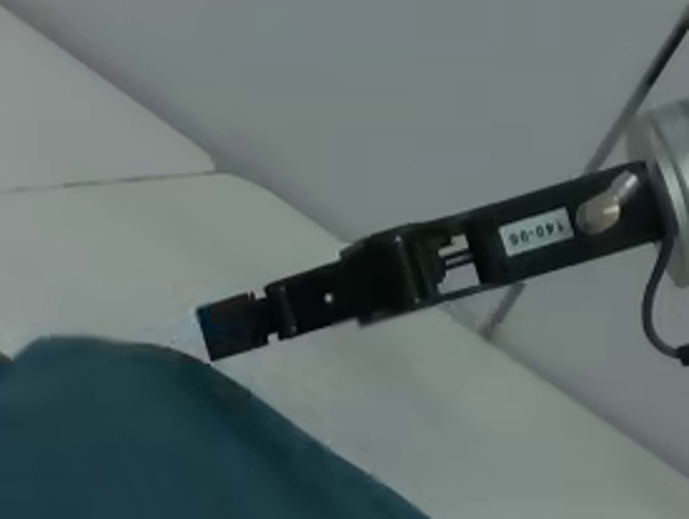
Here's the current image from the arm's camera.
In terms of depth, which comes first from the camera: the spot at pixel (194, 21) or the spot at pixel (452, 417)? the spot at pixel (452, 417)
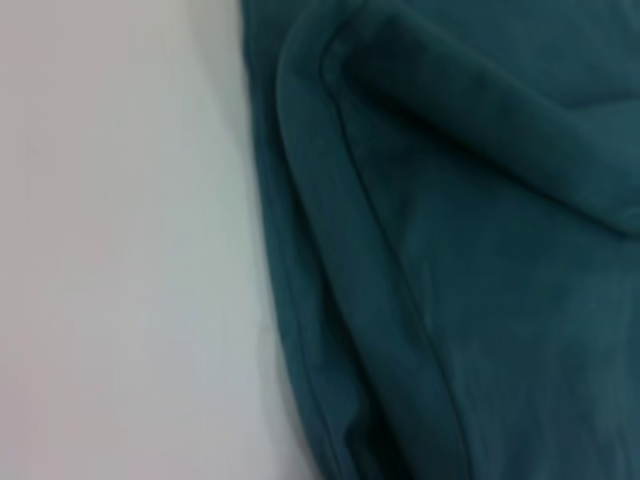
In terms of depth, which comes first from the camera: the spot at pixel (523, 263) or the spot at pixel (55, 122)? the spot at pixel (55, 122)
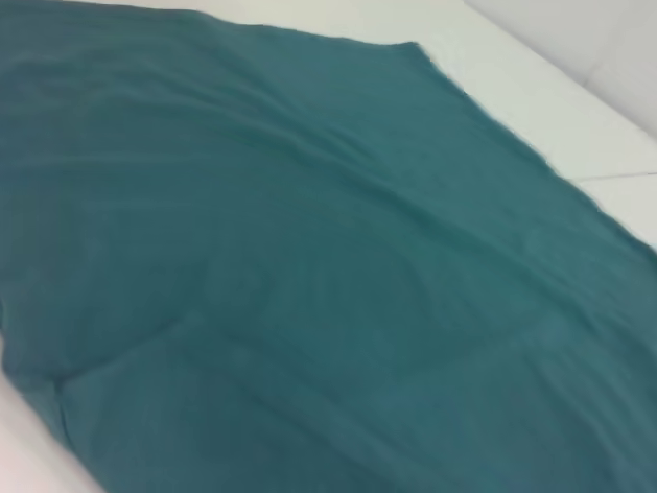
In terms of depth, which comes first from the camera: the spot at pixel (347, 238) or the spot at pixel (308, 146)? the spot at pixel (347, 238)
